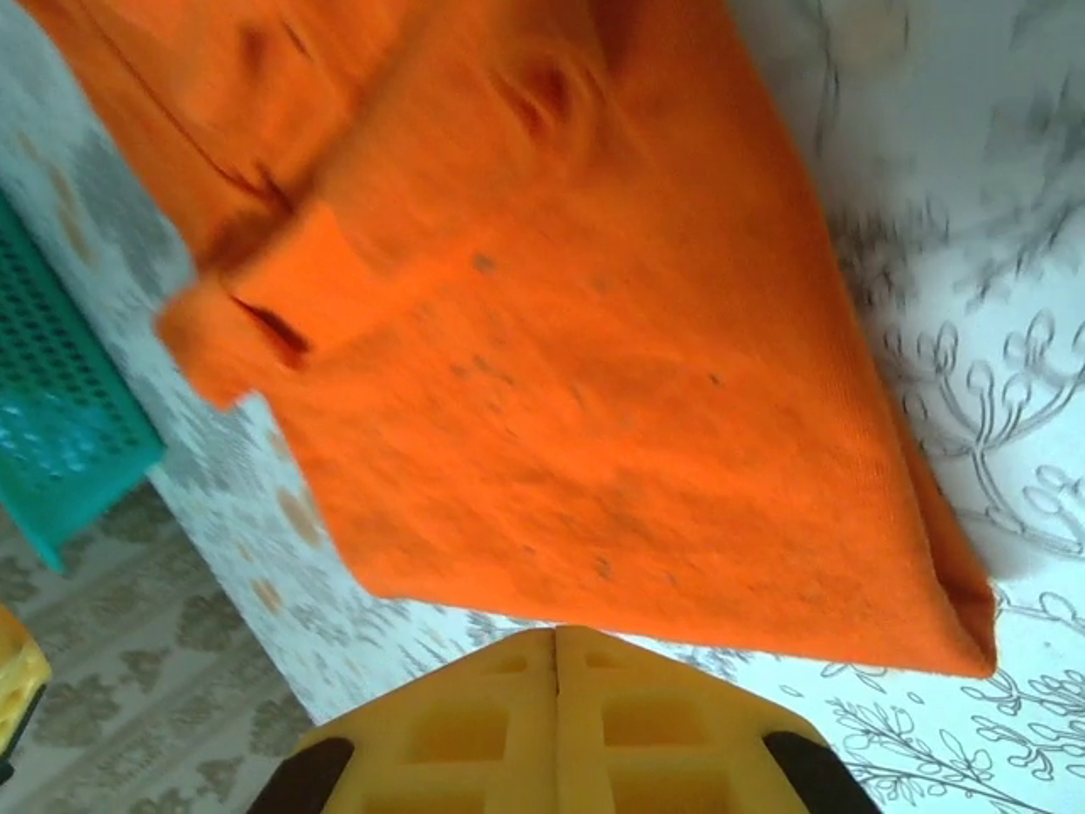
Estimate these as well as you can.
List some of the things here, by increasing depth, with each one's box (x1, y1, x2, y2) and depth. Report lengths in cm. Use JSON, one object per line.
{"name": "orange cloth shirt", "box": [22, 0, 995, 675], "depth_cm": 14.7}
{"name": "green plastic basket", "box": [0, 195, 163, 570], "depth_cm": 47.9}

